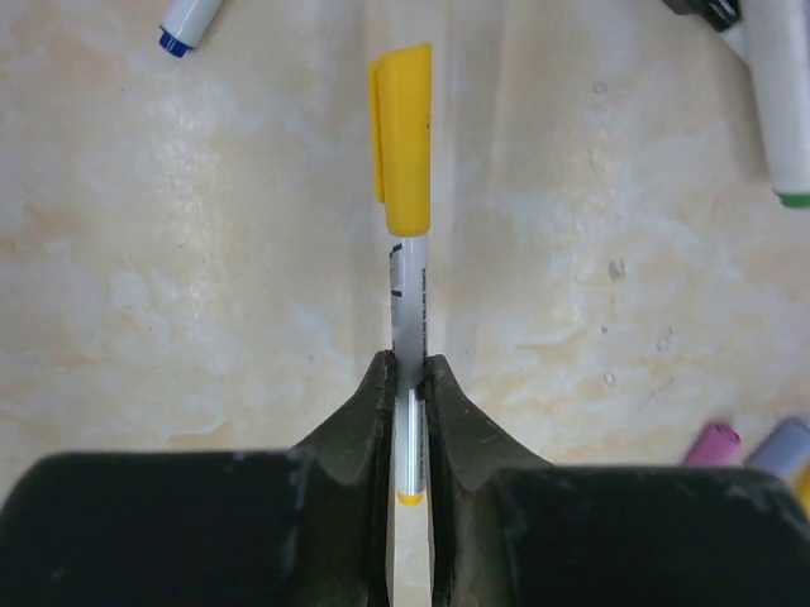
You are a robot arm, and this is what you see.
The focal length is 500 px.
the yellow cap at (400, 72) length estimate: 1.6in
the blue cap at (170, 43) vs the yellow cap at (400, 72) closest: the yellow cap
Euclidean distance the green cap at (786, 199) to the yellow cap at (400, 72): 4.9in
